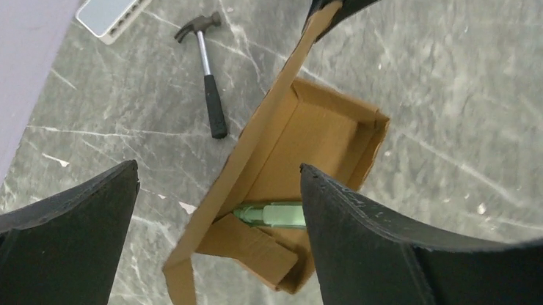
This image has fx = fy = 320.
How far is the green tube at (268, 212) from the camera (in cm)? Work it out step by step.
Physical size ≈ 2.4 cm
Opposite edges: (268, 202), (268, 226)
Size in the image = 226 - 202 = 24 px
Distance = focal length * physical size / size in the image = 320 * 2.4 / 24 = 32.0 cm
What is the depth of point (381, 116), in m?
0.306
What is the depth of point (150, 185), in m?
0.391
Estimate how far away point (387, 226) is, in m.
0.076
